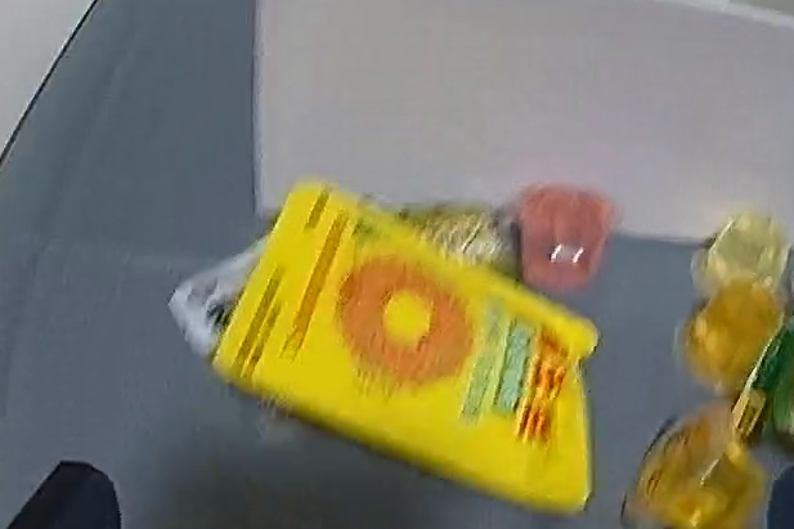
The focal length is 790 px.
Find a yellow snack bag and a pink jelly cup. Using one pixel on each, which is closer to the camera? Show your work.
Yellow snack bag: pixel (409, 349), depth ~ 25.2 cm
Pink jelly cup: pixel (566, 227), depth ~ 32.1 cm
Depths: 25.2 < 32.1
Closer to the camera: yellow snack bag
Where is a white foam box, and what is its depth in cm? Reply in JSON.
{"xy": [474, 18], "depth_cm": 27.4}
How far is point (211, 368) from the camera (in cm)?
26.8
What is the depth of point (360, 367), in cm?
24.1
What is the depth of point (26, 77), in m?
0.605
